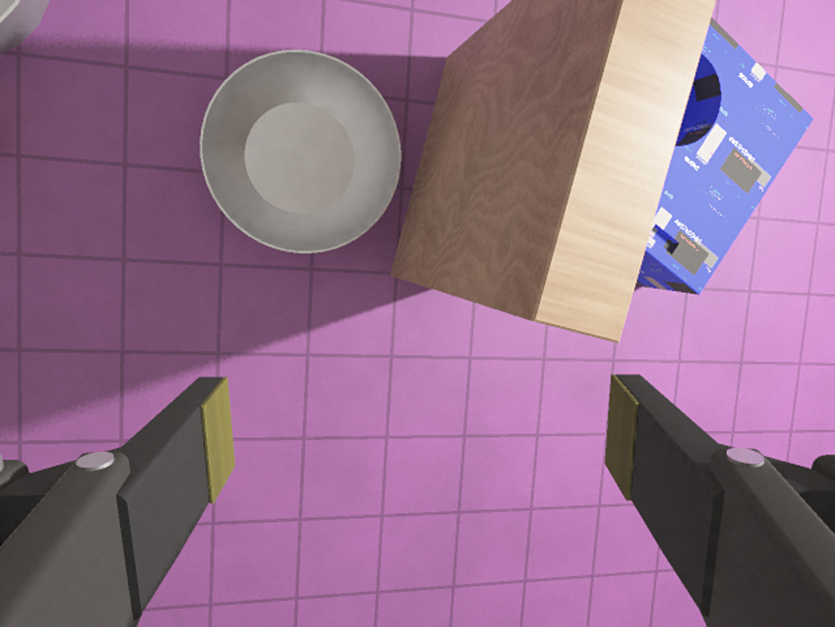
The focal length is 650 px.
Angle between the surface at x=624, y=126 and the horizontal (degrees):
0°
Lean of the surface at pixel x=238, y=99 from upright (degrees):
43°
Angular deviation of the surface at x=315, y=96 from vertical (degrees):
53°
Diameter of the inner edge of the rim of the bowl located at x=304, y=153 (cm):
9.7 cm
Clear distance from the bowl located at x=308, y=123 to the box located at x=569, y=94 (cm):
1.4 cm
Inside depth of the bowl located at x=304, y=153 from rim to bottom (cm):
2.3 cm
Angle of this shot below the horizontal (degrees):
74°
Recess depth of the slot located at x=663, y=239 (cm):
0.5 cm
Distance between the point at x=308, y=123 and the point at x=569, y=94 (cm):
18.6 cm
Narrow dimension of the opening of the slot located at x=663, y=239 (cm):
0.7 cm
